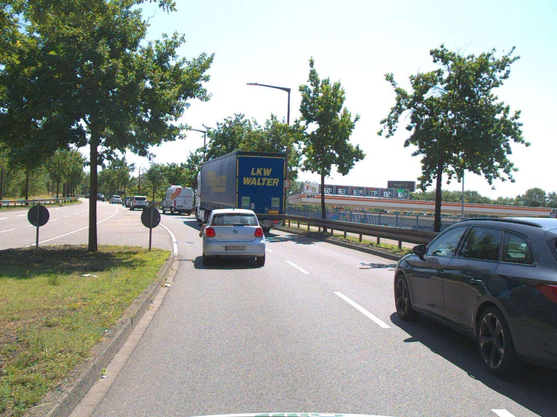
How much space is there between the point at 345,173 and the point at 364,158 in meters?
2.38

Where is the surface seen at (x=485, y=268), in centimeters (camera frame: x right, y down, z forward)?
(210, 59, 575)

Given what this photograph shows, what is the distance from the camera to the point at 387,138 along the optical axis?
1794cm

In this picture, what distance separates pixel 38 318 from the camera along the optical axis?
701 cm

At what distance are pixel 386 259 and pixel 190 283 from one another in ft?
24.5

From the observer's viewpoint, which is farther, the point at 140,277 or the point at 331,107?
the point at 331,107

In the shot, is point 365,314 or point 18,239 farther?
point 18,239

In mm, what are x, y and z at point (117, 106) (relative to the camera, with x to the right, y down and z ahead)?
(-4069, -2478, 14162)

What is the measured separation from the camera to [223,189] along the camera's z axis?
3188 centimetres

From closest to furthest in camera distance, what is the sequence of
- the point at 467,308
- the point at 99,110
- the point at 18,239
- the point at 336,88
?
the point at 467,308, the point at 99,110, the point at 18,239, the point at 336,88

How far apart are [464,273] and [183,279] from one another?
22.8 feet

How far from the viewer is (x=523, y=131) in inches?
597

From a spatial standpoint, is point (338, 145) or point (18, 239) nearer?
point (18, 239)

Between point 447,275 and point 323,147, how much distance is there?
2246cm

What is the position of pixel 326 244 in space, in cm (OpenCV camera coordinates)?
(196, 140, 2301)

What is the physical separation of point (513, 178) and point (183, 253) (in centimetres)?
1048

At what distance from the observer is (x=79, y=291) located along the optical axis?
355 inches

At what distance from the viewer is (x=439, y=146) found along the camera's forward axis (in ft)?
53.7

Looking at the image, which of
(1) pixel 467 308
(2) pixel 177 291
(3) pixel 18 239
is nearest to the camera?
(1) pixel 467 308

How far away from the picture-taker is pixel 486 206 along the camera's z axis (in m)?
63.3

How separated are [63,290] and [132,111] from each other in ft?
26.4

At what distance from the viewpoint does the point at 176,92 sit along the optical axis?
47.1 feet

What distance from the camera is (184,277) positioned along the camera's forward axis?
12.2 metres
